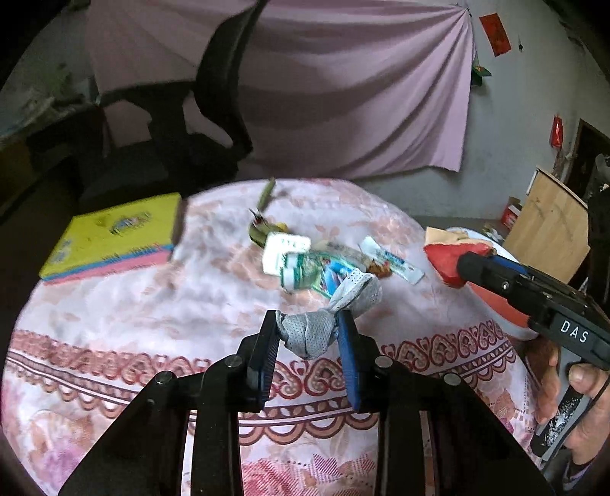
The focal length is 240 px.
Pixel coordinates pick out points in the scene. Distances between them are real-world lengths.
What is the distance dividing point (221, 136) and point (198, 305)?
31.96 inches

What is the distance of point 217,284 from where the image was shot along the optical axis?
19.1 cm

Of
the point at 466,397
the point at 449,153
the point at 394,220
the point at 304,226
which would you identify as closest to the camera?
the point at 466,397

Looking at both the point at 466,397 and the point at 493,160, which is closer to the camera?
the point at 466,397

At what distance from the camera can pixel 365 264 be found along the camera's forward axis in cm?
23.4

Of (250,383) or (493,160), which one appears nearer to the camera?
(250,383)

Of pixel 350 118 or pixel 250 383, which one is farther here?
pixel 350 118

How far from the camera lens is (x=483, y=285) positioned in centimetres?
11.7

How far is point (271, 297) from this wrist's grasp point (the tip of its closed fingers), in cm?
6.4

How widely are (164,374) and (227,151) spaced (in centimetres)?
64.5

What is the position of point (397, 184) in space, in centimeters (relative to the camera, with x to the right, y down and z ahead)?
(54.2, -43.0, 126.7)

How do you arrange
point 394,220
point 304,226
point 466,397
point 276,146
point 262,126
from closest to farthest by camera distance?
point 466,397 → point 304,226 → point 394,220 → point 262,126 → point 276,146

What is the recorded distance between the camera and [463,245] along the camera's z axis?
135mm

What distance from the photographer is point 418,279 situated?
22.3 cm

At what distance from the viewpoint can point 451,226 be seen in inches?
57.84

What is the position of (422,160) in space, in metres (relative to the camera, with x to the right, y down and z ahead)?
(0.674, -0.559, 1.151)

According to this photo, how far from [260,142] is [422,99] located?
2.754 ft

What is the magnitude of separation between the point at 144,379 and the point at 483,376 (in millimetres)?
265

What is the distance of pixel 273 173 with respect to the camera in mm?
998

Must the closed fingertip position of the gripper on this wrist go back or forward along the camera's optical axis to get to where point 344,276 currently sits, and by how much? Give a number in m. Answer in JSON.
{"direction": "forward", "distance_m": 0.049}

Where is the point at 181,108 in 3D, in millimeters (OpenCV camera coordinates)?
(-225, -270, 316)

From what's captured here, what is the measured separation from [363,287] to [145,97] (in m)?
0.44

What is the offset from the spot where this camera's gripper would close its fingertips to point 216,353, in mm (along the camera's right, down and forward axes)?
(-60, 30, 10)

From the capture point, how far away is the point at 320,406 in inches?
4.86

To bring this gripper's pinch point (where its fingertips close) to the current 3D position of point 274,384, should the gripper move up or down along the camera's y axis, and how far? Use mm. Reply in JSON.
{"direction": "down", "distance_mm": 45}

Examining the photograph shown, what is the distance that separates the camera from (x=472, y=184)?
140.3 cm

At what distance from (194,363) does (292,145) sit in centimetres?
97.9
